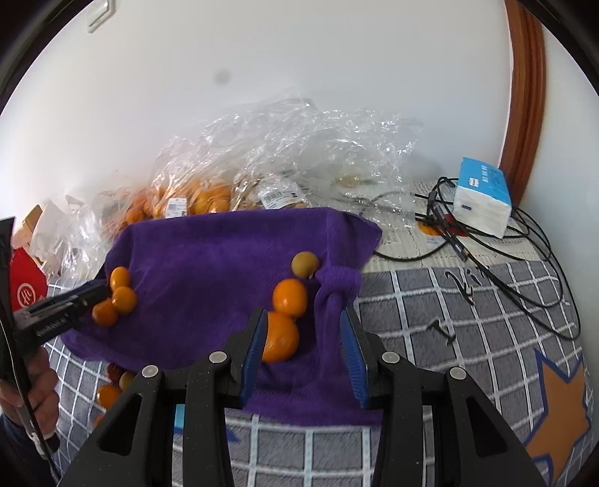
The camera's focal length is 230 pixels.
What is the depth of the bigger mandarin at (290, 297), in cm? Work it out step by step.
True size ≈ 3.0 cm
Edges: (272, 297), (307, 297)
Apparent size = 307 - 272 = 35 px
Depth = focal length · true size / apparent size = 230 · 3.0 / 35 = 19.7 cm
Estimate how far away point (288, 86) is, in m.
0.297
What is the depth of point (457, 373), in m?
0.061
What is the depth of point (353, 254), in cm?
24.3
